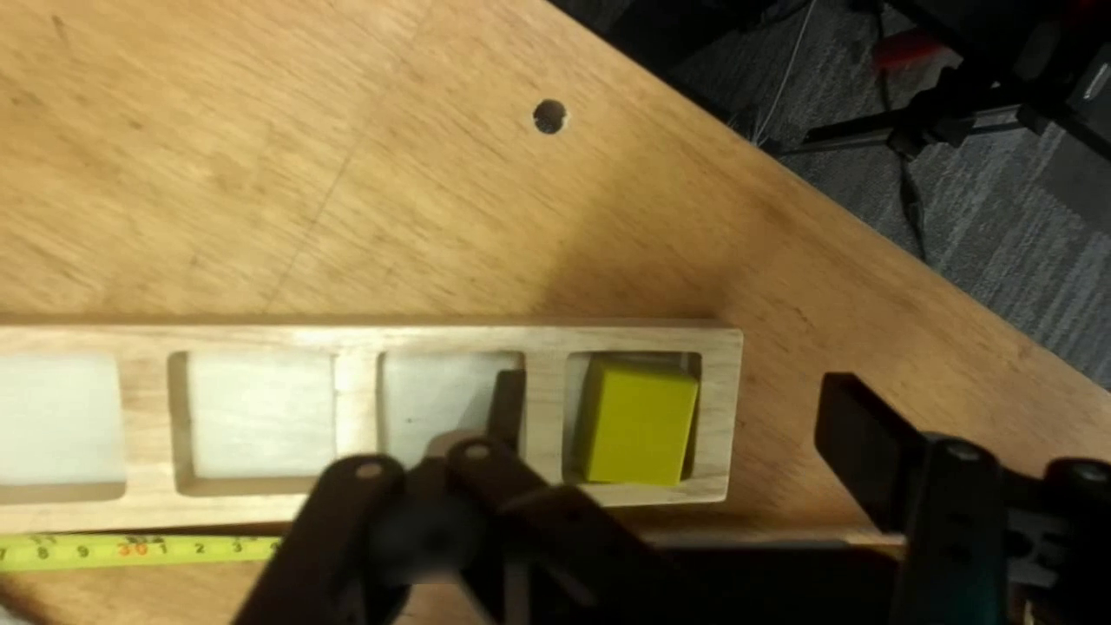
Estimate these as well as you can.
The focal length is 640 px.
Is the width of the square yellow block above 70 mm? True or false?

False

